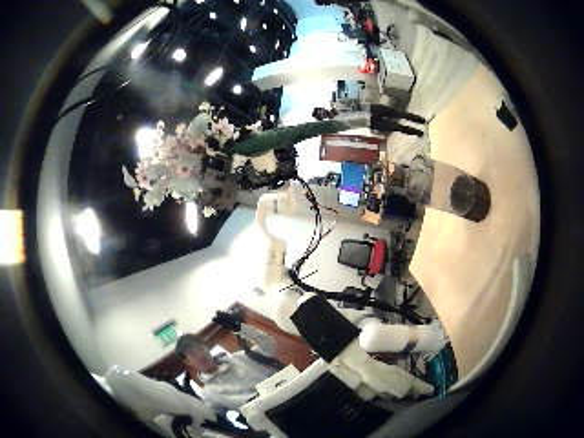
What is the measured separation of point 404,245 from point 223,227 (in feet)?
12.308

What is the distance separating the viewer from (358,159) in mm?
3797

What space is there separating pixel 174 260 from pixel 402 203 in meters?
4.197

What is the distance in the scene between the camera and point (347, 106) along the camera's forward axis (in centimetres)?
139.4

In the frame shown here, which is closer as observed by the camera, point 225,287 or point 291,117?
point 225,287

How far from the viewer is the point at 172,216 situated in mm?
2226

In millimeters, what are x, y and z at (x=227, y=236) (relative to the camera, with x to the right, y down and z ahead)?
(-1387, 471, 2973)

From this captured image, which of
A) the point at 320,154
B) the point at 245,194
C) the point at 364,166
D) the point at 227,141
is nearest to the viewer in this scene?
the point at 227,141

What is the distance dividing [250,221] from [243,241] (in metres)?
0.585

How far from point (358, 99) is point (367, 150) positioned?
2857 millimetres

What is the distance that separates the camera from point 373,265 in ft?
5.412

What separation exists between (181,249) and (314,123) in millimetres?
3404

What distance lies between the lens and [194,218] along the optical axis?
2.235 m

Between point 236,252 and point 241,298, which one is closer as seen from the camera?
point 241,298

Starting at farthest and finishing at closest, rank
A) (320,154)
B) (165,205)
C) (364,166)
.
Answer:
1. (320,154)
2. (165,205)
3. (364,166)

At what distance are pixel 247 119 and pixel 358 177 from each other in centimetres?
373.7

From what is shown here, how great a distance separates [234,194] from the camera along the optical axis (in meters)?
0.237

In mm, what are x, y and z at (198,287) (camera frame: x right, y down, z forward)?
(-1361, 1087, 1697)

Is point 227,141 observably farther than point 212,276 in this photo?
No

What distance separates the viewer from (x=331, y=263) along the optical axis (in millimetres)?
2189

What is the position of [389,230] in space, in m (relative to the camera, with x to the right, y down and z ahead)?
(1.950, 0.288, 2.244)

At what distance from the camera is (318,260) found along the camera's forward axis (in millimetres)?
2274

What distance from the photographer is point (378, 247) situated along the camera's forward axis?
1636 millimetres
